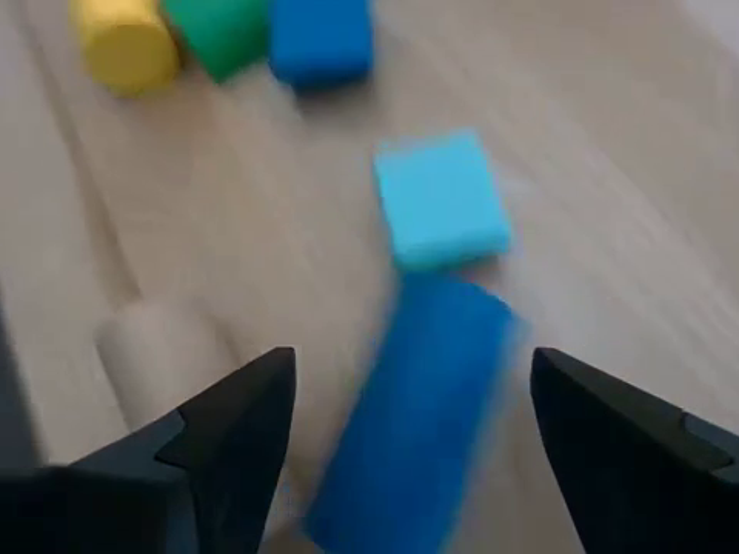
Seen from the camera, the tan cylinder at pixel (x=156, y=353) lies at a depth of 118mm.
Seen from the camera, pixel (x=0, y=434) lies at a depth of 140mm.
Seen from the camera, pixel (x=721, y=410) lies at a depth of 119mm.
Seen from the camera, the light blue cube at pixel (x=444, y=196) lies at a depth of 128mm.
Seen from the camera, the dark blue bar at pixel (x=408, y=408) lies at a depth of 111mm.
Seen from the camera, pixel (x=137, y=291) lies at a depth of 154mm.
